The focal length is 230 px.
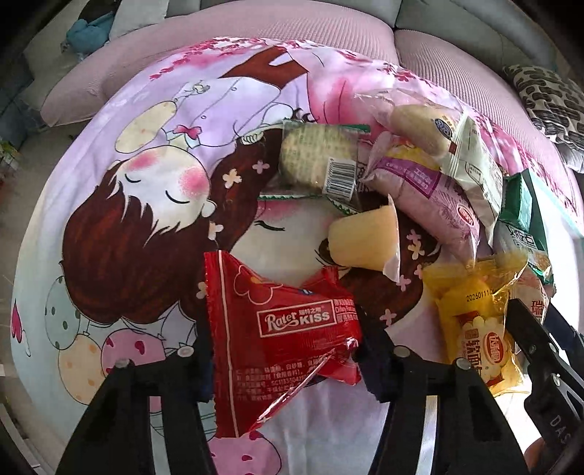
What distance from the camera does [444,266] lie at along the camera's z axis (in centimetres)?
12.6

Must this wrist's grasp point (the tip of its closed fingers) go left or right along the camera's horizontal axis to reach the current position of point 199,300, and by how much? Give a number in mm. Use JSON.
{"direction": "left", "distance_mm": 53}

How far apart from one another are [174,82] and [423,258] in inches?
11.77

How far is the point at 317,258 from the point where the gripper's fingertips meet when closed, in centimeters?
3.5

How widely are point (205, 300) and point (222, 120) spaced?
0.137 metres

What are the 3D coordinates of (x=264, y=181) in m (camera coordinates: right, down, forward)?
(-0.018, -0.048, 0.147)

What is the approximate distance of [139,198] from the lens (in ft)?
0.440

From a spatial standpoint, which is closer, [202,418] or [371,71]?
[202,418]

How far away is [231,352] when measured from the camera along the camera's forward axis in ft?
0.267

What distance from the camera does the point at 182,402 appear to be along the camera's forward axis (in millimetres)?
52

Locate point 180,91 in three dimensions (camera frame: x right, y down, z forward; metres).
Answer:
(-0.111, -0.161, 0.162)

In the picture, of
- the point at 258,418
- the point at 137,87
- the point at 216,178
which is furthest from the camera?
the point at 137,87

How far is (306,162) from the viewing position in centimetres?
13.1

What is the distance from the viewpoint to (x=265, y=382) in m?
0.076

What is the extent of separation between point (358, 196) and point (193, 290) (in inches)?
4.73

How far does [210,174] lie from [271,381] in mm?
135

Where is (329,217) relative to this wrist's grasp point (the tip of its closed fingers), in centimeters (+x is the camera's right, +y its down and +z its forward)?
(2.5, -5.7, 1.0)

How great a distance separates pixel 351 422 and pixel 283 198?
0.144 meters

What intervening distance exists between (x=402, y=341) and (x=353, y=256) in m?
0.063

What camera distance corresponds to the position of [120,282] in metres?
0.118

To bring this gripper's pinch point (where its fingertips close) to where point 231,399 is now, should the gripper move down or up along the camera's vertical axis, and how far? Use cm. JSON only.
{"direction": "down", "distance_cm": 2.5}

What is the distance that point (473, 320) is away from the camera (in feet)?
0.283

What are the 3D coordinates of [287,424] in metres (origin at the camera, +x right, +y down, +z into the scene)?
(-0.002, 0.098, 0.100)

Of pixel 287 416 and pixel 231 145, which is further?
pixel 231 145

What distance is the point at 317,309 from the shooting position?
3.56 inches

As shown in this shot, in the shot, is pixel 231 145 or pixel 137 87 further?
pixel 137 87

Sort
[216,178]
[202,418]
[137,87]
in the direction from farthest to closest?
1. [137,87]
2. [216,178]
3. [202,418]
